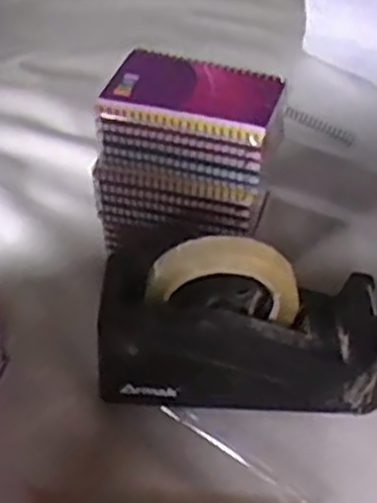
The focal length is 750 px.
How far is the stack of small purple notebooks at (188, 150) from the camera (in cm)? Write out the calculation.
Edge pixels: (148, 50), (148, 229)
True size ≈ 15.0 cm
Apparent size = 229 - 50 = 179 px
Depth = focal length × true size / apparent size = 750 × 15.0 / 179 = 62.8 cm
